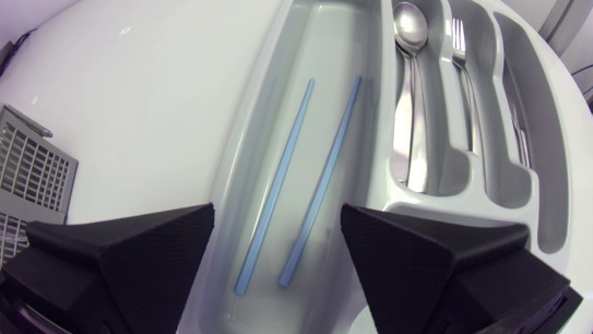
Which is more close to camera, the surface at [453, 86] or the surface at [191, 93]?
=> It looks like the surface at [453, 86] is nearer.
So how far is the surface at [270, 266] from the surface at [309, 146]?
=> 91 millimeters or so.
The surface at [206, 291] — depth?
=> The camera is 121 millimeters from the surface at [206, 291].
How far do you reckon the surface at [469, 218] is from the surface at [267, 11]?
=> The distance is about 285 millimeters.
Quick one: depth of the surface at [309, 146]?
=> Close to 185 millimeters.
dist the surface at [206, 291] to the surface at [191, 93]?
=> They're about 174 millimeters apart.
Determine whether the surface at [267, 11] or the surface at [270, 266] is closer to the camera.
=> Pretty sure it's the surface at [270, 266].
